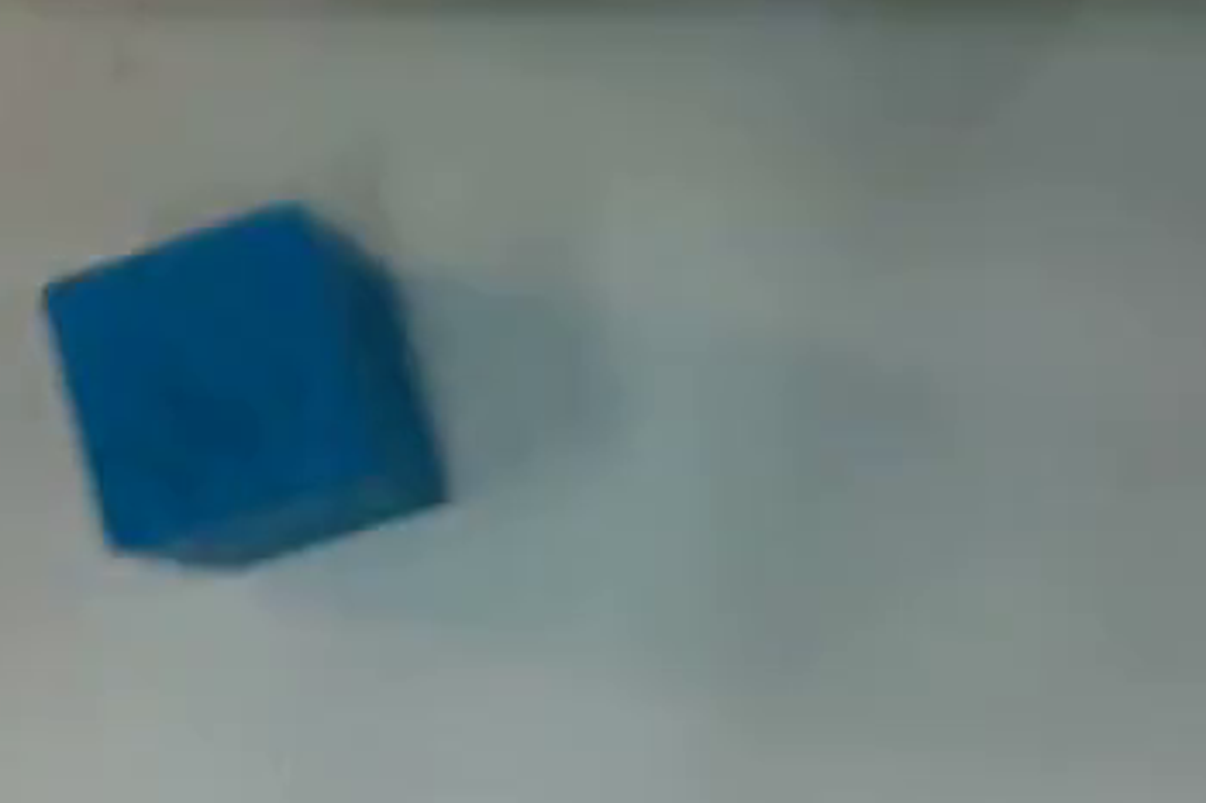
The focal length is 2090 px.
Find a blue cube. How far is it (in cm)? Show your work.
Location: (236, 360)
Opposite edges: (82, 433), (408, 346)
Size in pixels = sqrt((408 - 82)**2 + (433 - 346)**2) = 337 px
Physical size ~ 6.1 cm
Distance from the camera = focal length * physical size / size in pixels = 2090 * 6.1 / 337 = 37.8 cm
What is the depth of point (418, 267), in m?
0.39
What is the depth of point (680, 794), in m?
0.38
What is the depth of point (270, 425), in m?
0.35
